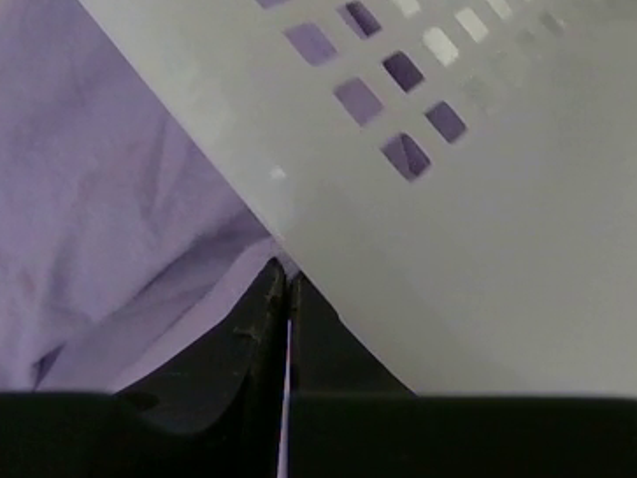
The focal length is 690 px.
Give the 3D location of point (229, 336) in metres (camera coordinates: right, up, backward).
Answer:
(-0.013, -0.014, -0.103)

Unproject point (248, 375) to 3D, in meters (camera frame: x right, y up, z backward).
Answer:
(-0.009, -0.017, -0.088)

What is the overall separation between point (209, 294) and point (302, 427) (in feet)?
0.64

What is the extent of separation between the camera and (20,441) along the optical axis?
0.110ft

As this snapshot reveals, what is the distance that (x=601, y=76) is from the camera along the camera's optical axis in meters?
0.17

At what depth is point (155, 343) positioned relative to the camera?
9.47 inches

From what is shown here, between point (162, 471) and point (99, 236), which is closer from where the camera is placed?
point (162, 471)

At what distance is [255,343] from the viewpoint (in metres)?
0.10

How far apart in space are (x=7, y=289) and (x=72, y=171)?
61 mm

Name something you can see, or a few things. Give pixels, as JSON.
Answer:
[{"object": "white mesh basket", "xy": [479, 36]}]

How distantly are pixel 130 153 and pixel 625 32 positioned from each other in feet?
0.48

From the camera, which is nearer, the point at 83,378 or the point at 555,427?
the point at 555,427

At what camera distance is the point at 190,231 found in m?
0.21

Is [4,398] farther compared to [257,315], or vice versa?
[257,315]

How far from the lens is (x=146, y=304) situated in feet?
0.78

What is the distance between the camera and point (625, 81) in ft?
0.56

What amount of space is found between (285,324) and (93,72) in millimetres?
133

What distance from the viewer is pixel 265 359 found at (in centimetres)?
9.5
